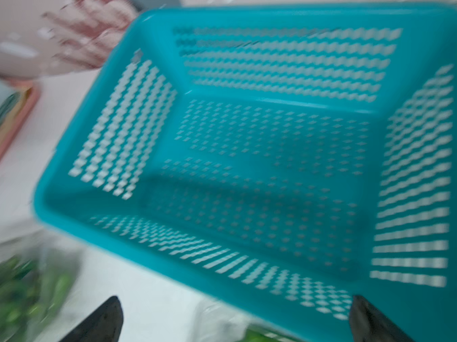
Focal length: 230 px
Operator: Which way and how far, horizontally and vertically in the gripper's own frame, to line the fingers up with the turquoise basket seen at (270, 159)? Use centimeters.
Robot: right by 4.2 centimeters, down by 2.1 centimeters
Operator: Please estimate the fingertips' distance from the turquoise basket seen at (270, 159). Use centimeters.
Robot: ~21.1 centimeters
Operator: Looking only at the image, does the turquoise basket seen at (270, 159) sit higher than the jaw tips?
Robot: yes
